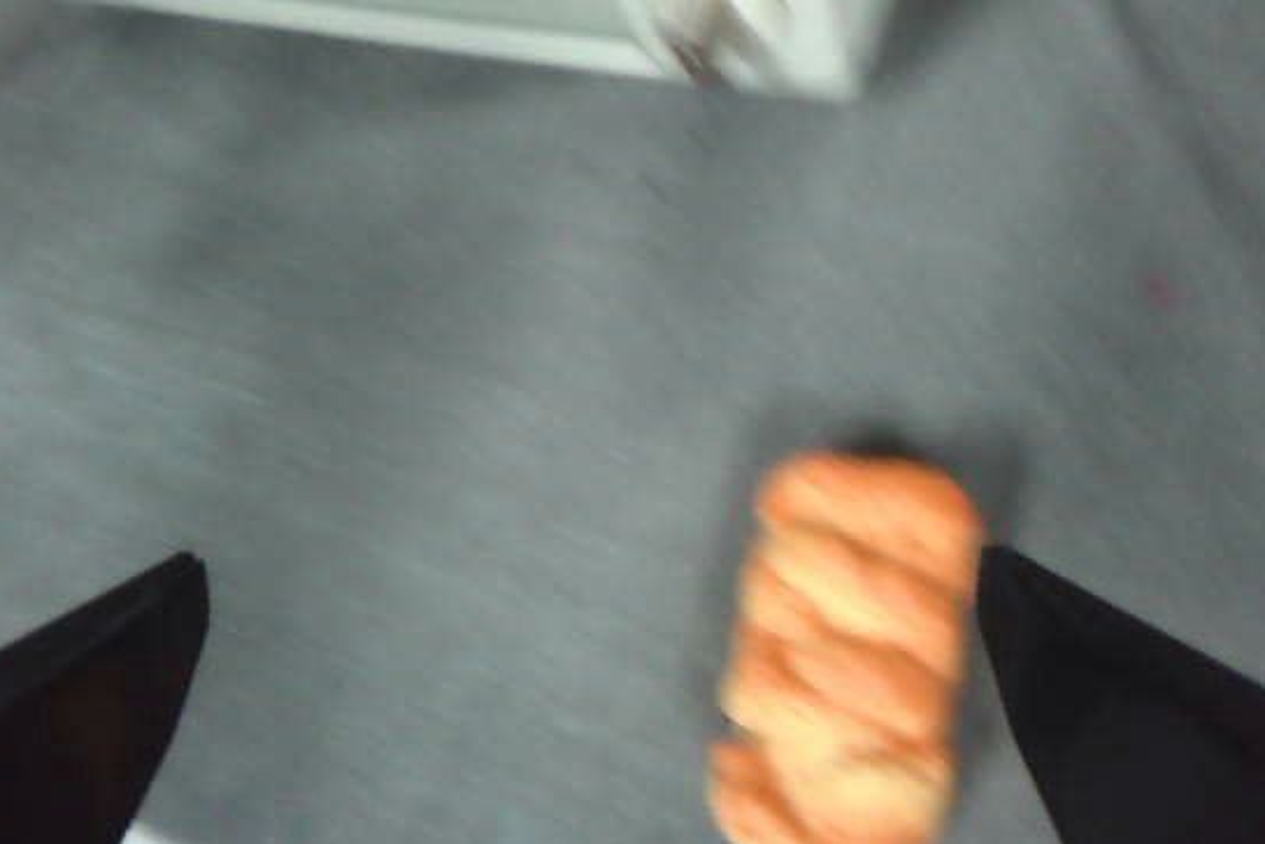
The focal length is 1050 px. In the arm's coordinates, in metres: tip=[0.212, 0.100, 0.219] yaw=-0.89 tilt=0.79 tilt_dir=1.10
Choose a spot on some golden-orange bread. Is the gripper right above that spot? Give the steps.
Golden-orange bread: pixel (833, 782)
Where the gripper would land: (831, 647)
Error right in the picture ≈ -0.003 m
Error up in the picture ≈ -0.031 m
Picture right, in the arm's axes = (cos(yaw), sin(yaw)) = (cos(-0.89), sin(-0.89)) = (0.629, -0.777)
Picture up, in the arm's axes = (-sin(yaw), cos(yaw)) = (0.777, 0.629)
Move = error right × picture right + error up × picture up = -0.003 × (0.629, -0.777) + (-0.031) × (0.777, 0.629) = (-0.026, -0.017) m
New position = tip + move = (0.212, 0.100) + (-0.026, -0.017) = (0.186, 0.083) m
Distance to move = √((-0.026)² + (-0.017)²) = 0.031 m
Lined up (within 0.02 m)? 0.031 ≥ 0.02, so no
